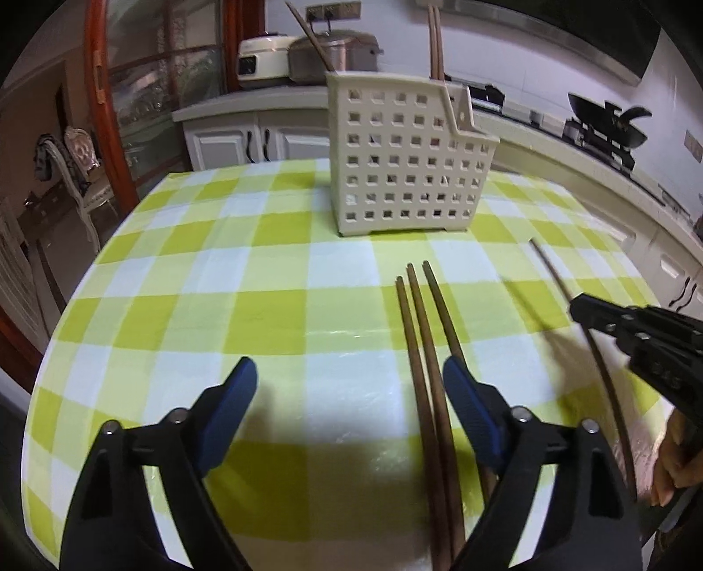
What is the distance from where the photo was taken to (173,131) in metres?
0.833

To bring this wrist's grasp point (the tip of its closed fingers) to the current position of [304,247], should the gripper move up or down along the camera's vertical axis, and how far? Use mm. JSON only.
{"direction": "up", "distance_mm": 73}

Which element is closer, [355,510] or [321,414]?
[355,510]

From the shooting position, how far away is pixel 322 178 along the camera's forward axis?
1.134 feet

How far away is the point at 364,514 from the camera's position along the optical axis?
0.103 metres

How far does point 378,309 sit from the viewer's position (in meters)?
0.195

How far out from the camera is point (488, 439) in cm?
6.6

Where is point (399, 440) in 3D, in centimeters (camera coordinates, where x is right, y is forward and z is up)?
(2.7, 13.1, -8.3)

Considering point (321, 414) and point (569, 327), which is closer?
point (321, 414)

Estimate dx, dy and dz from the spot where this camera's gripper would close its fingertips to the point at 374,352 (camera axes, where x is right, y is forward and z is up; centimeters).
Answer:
(1.5, 4.0, -0.6)

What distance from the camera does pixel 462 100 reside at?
0.709 feet

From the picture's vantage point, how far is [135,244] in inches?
9.89

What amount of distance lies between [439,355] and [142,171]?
3.883 feet

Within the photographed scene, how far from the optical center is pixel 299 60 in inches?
23.83

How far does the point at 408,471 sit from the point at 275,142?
30.66 inches

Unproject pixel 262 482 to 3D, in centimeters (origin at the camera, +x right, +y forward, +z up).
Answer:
(-4.7, 11.2, -10.3)

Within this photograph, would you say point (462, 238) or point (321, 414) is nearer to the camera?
point (321, 414)

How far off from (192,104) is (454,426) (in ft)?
4.589

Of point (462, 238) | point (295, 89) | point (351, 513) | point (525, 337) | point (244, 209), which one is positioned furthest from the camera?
point (295, 89)

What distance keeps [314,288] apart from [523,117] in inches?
28.69

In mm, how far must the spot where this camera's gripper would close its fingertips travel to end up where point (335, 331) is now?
52

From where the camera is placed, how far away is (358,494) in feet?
0.362

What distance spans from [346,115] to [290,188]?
0.176m

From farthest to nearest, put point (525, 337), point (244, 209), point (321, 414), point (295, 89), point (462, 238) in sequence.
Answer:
1. point (295, 89)
2. point (244, 209)
3. point (462, 238)
4. point (525, 337)
5. point (321, 414)

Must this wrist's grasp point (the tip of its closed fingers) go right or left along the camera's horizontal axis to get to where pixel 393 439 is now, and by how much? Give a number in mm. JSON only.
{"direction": "right", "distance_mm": 24}

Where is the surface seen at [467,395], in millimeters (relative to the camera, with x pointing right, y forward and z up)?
(42, 86, -38)

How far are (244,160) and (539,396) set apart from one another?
887 millimetres
